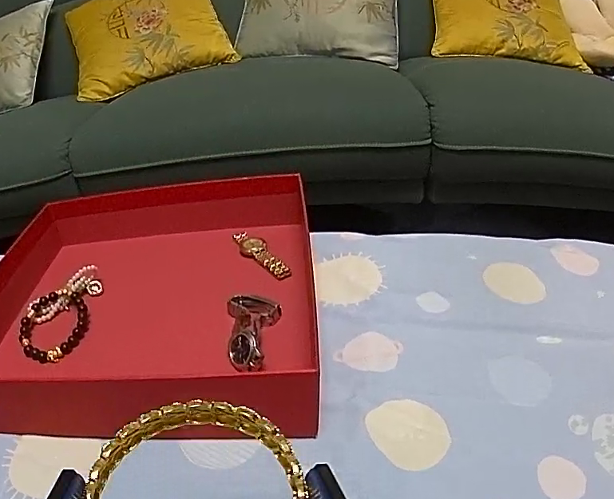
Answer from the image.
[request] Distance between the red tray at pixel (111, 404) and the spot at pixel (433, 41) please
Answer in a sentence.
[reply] A string stretched from the red tray at pixel (111, 404) to the spot at pixel (433, 41) would measure 1275 mm.
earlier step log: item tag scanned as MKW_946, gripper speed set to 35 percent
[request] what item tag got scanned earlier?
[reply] the scanned item tag was MKW_946.
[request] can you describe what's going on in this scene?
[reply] a gripper is holding a gold chain-like band over a table covered with a light blue patterned cloth. an open red box on the table has watches and beaded bracelets in it. behind it there's a dark green sofa with yellow and pale embroidered cushions.
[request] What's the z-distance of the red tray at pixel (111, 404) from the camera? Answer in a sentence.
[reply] From the viewpoint of this photo, the red tray at pixel (111, 404) is 228 mm away.
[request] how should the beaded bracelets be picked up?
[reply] grip them gently and lift slowly so the strings don't snag or snap.
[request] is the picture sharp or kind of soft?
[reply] a bit soft and grainy
